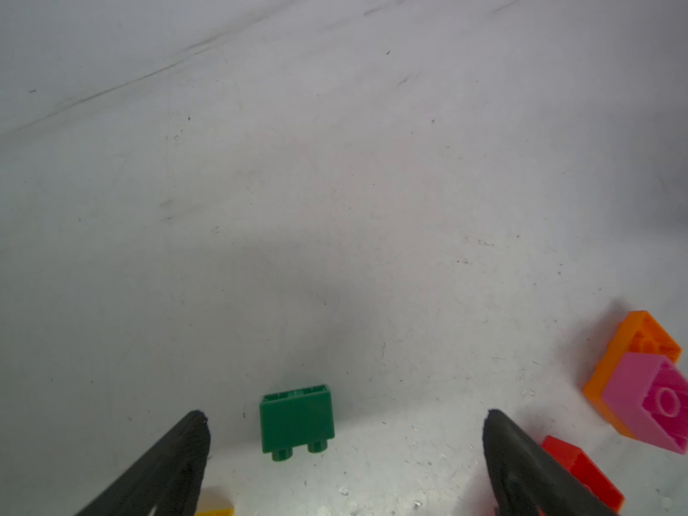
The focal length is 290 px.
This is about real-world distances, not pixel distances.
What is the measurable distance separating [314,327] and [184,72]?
151 millimetres

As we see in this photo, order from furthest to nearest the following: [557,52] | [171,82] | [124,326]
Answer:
[557,52] > [171,82] > [124,326]

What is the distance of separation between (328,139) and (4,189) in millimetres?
157

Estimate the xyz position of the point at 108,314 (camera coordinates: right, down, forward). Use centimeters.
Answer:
(-10.8, 2.5, 13.2)

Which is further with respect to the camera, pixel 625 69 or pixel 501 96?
pixel 625 69

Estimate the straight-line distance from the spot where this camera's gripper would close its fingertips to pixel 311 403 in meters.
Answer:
0.038

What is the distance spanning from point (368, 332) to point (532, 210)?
0.435 feet

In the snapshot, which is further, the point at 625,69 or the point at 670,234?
the point at 625,69

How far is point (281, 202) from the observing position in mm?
159

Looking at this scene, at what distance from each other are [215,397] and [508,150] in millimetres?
222

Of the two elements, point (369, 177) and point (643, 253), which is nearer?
point (369, 177)

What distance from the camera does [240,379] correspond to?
138 mm

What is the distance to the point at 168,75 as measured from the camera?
16.0 centimetres

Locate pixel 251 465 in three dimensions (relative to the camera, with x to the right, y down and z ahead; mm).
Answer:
(-43, 89, 132)

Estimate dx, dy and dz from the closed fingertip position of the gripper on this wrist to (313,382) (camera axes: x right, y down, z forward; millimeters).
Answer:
(-14, 7, 49)

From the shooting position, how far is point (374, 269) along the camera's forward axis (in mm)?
161

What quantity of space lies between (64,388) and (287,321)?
0.097m

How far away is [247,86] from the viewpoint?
0.551 ft

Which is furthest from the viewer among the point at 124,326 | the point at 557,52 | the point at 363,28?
the point at 557,52

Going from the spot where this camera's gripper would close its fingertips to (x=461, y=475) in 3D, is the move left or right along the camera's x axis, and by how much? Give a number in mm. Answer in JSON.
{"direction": "right", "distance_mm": 61}

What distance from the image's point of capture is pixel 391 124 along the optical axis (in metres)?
0.182

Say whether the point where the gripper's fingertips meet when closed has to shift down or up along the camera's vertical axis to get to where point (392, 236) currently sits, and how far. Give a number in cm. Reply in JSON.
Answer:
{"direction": "up", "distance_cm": 6.2}

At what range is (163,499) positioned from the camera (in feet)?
0.254

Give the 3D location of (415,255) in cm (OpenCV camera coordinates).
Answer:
(4.1, -0.1, 16.8)

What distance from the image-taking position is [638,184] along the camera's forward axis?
0.702 ft

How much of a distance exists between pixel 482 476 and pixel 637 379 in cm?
9.4

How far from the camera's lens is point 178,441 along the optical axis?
0.081 m
